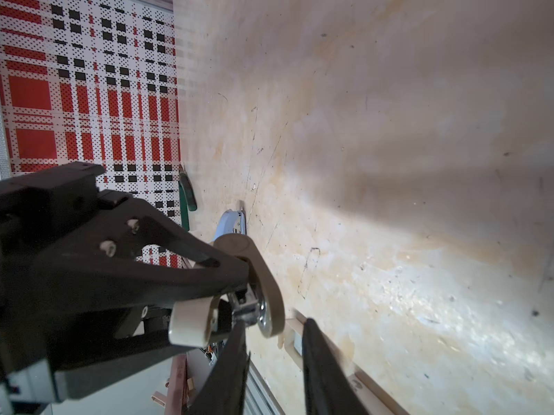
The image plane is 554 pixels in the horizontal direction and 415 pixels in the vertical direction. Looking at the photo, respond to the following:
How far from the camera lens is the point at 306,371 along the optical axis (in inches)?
3.42

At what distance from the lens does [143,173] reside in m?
0.713

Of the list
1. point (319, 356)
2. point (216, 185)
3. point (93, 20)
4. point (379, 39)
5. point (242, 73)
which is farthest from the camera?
point (93, 20)

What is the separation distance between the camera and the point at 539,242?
9.5 centimetres

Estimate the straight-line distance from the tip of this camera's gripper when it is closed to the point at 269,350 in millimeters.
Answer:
240

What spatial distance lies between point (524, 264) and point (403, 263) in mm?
52

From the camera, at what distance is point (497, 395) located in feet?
0.364

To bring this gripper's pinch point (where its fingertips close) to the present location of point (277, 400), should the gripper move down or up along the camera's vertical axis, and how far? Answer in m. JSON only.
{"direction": "down", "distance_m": 0.175}

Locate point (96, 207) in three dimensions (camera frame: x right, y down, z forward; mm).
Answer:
(-95, 0, 120)

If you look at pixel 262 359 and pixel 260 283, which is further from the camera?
pixel 262 359

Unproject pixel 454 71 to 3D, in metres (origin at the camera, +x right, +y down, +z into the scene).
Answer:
(0.085, -0.062, 0.113)

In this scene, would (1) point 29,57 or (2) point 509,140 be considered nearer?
(2) point 509,140

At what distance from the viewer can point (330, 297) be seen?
19.8cm

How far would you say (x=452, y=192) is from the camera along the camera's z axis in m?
0.118

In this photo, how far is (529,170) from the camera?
0.095m

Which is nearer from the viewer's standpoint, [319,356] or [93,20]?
[319,356]

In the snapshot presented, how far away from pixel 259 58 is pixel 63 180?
0.234 metres

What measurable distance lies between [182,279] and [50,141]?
75.9cm

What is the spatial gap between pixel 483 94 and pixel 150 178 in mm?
792

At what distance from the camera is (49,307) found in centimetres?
8.4

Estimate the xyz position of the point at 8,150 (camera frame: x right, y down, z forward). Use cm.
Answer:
(-62.5, -12.5, 52.2)

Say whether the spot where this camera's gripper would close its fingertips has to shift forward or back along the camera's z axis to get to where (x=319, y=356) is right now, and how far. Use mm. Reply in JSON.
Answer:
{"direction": "back", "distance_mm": 22}

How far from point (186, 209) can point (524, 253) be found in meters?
0.673

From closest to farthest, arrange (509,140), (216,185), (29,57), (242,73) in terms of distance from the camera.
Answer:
(509,140)
(242,73)
(216,185)
(29,57)

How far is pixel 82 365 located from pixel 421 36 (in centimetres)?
21.8

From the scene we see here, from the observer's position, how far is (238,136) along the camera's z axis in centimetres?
33.2

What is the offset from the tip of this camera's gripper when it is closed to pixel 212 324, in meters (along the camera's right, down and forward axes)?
(-0.027, 0.001, 0.012)
